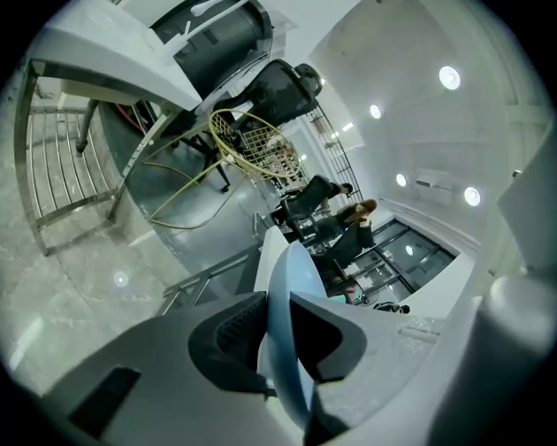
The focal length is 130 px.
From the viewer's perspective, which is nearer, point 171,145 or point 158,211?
point 158,211

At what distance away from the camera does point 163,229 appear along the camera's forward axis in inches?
20.10

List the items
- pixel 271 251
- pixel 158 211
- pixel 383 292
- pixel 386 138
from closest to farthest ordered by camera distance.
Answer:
1. pixel 271 251
2. pixel 158 211
3. pixel 383 292
4. pixel 386 138

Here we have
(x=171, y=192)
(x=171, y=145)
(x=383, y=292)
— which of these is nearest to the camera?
(x=171, y=192)

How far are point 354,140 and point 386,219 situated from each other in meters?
3.641

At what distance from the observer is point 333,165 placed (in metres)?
5.256

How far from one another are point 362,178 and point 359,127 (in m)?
2.194

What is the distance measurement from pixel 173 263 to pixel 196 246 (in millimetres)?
184

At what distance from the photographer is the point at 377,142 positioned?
418.6 centimetres

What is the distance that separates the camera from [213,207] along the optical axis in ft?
3.294

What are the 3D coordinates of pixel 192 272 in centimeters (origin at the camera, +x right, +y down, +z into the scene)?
(-41.5, 24.1, 55.5)

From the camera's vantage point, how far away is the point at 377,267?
12.638 feet

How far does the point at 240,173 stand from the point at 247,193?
0.539 m

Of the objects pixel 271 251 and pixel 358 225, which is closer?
pixel 271 251

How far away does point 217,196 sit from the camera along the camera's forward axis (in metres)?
1.133

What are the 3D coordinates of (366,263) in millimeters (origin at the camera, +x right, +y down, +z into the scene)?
(3170, 1439, 4227)

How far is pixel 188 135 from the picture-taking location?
105.2cm

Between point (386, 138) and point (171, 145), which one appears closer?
point (171, 145)

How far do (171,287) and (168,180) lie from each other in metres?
0.608

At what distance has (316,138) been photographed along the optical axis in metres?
4.834

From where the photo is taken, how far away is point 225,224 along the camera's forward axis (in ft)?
3.404

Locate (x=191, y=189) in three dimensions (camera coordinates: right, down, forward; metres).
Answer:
(-0.622, -0.240, 0.843)

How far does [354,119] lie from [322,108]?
1.407 metres
